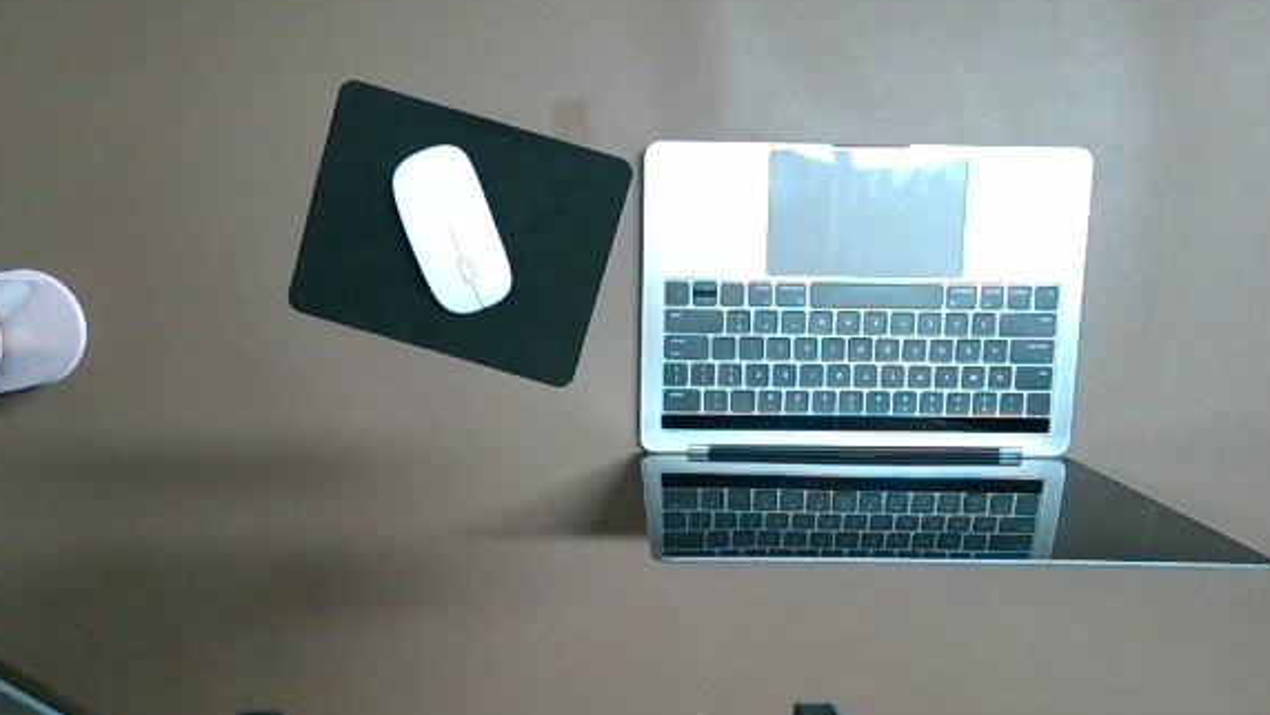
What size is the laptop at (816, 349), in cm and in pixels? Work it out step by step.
Real size ≈ 30.1 cm
Opposite edges: (642, 349), (1078, 351)
Apparent size = √((1078 - 642)² + (351 - 349)²) = 436 px
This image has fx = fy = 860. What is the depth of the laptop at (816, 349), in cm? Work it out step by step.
Depth = focal length · real size / apparent size = 860 · 30.1 / 436 = 59.4 cm
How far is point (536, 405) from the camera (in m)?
0.606
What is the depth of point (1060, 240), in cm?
58.2
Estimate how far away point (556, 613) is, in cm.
62.5
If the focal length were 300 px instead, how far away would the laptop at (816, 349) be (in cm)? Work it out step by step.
Depth = focal length · real size / apparent size = 300 · 30.1 / 436 = 20.7 cm
